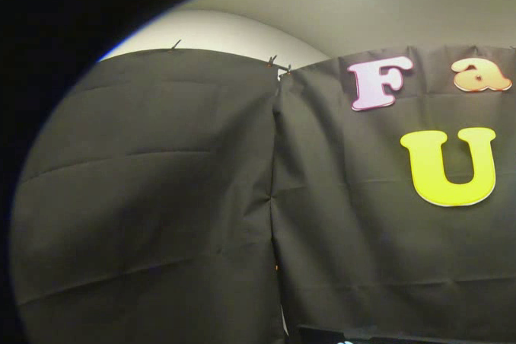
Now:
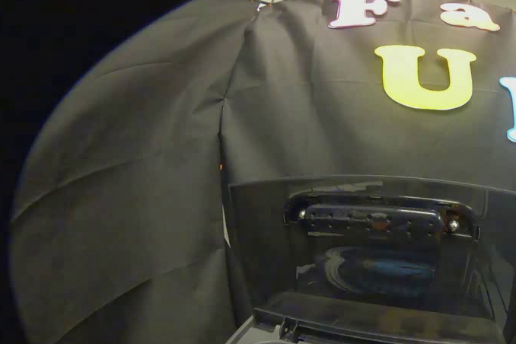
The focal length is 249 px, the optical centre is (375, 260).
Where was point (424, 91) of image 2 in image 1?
[451, 186]
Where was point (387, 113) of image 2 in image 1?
[420, 214]
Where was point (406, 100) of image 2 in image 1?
[436, 199]
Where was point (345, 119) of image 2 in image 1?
[383, 223]
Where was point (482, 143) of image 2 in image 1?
[508, 233]
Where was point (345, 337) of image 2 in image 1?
out of view
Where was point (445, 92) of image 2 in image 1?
[471, 183]
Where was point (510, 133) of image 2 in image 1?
out of view
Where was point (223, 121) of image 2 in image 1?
[273, 223]
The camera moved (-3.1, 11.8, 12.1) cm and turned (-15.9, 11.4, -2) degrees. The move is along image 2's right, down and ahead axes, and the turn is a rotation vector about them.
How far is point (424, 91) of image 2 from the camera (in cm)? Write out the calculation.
In image 1: (451, 186)
Lens distortion: too large to triangulate
Depth by eye ≈ 58.9 cm
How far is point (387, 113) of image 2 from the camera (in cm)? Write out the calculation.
In image 1: (420, 214)
Lens distortion: too large to triangulate
Depth by eye ≈ 62.7 cm
